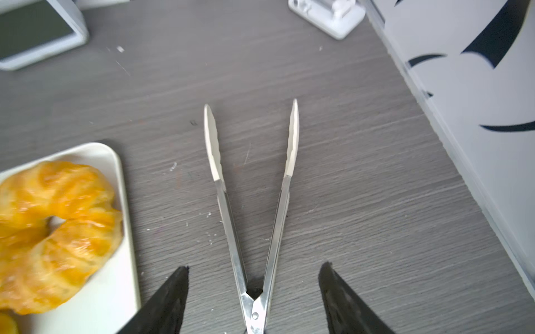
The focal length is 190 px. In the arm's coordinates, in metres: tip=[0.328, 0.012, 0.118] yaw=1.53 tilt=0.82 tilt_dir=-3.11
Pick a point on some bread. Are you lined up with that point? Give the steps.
Bread: at (47, 265)
Going straight down, the gripper lands at: (261, 257)
Gap right in the image: about -0.184 m
Gap up in the image: about -0.002 m
Image right, in the arm's axes = (cos(yaw), sin(yaw)) = (cos(1.53), sin(1.53)) = (0.041, 0.999)
Image up, in the arm's axes = (-sin(yaw), cos(yaw)) = (-0.999, 0.041)
Move = gap right * image right + gap up * image up = -0.184 * (0.041, 0.999) + (-0.002) * (-0.999, 0.041) = (-0.006, -0.184) m
New position = tip + move = (0.328, 0.012) + (-0.006, -0.184) = (0.322, -0.172) m
Distance to move = sqrt((-0.006)^2 + (-0.184)^2) = 0.184 m
Lined up (within 0.02 m)? 0.184 >= 0.02, so no
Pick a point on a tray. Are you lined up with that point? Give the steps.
Tray: at (106, 302)
Going straight down, the gripper lands at: (261, 257)
Gap right in the image: about -0.155 m
Gap up in the image: about -0.037 m
Image right, in the arm's axes = (cos(yaw), sin(yaw)) = (cos(1.53), sin(1.53)) = (0.041, 0.999)
Image up, in the arm's axes = (-sin(yaw), cos(yaw)) = (-0.999, 0.041)
Move = gap right * image right + gap up * image up = -0.155 * (0.041, 0.999) + (-0.037) * (-0.999, 0.041) = (0.031, -0.156) m
New position = tip + move = (0.328, 0.012) + (0.031, -0.156) = (0.359, -0.144) m
Distance to move = sqrt(0.031^2 + (-0.156)^2) = 0.159 m
Lined up (within 0.02 m)? 0.159 >= 0.02, so no
